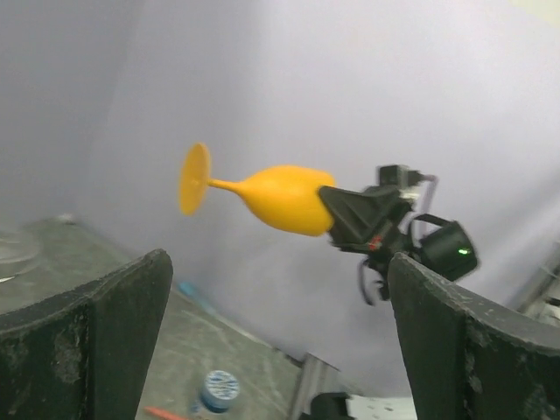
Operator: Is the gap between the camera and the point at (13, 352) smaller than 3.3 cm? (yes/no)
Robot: no
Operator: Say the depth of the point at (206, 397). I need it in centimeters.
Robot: approximately 62.5 cm
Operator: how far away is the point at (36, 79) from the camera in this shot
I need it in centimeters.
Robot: approximately 67.6 cm
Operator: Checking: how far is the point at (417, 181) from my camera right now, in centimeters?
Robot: approximately 51.2 cm
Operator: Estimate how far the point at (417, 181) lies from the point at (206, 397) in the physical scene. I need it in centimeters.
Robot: approximately 48.1 cm
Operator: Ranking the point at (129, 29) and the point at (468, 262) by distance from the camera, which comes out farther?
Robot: the point at (129, 29)
